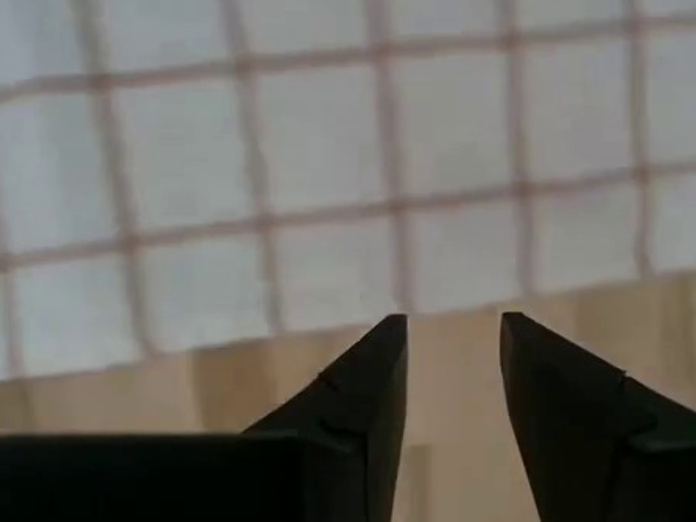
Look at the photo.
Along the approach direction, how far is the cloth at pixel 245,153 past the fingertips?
11.3 cm
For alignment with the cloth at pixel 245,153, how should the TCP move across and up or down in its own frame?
8.0 cm to the left and 2.3 cm up
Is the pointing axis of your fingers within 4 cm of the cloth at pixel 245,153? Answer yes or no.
no
